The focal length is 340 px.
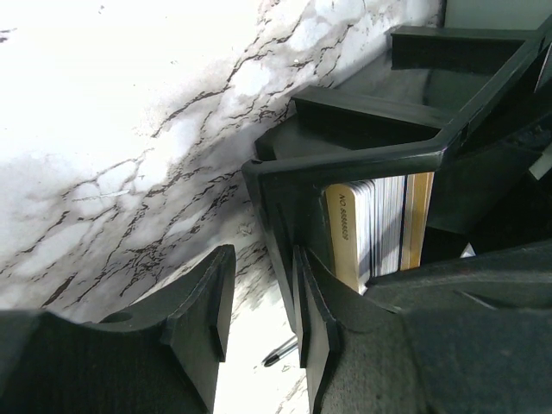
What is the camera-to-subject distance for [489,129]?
16.7cm

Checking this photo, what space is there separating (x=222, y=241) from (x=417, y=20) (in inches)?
7.70

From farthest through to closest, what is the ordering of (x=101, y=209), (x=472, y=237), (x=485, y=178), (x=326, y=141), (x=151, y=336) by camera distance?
(x=472, y=237), (x=485, y=178), (x=326, y=141), (x=101, y=209), (x=151, y=336)

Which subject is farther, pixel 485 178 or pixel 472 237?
pixel 472 237

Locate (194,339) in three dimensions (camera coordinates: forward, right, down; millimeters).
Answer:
(90, -22, 34)

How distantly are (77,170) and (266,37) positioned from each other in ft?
0.294

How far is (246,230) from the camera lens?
17.3cm

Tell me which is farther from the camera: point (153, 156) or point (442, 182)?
point (442, 182)

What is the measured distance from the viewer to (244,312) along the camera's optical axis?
0.648ft

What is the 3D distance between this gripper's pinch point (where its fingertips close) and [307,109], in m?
0.071

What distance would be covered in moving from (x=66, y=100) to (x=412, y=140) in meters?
0.117

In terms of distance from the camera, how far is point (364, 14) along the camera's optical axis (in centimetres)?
18.0

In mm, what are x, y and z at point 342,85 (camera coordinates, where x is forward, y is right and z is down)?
(180, 34, -67)

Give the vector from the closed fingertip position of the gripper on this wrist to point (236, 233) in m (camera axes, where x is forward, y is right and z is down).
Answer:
(0.019, -0.014, -0.008)

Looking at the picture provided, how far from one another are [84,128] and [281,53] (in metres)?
0.088

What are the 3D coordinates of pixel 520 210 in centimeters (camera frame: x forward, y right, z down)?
(17.5, 12.6, -0.1)

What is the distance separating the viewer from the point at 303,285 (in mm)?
119

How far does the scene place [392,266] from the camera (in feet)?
0.541

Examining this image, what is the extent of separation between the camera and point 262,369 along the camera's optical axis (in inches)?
9.44

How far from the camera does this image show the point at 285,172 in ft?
0.390

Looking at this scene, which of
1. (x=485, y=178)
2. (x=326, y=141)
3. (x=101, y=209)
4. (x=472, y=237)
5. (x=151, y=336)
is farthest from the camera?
(x=472, y=237)

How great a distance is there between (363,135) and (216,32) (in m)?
0.069

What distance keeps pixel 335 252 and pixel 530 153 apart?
0.111 m

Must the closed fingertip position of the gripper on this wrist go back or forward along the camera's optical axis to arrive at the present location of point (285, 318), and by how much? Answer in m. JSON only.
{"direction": "forward", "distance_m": 0.088}

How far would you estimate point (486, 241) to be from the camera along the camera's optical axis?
190mm

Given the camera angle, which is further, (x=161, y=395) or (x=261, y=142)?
(x=261, y=142)

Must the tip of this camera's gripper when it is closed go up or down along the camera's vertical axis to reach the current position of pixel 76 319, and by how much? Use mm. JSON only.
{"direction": "down", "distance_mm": 20}
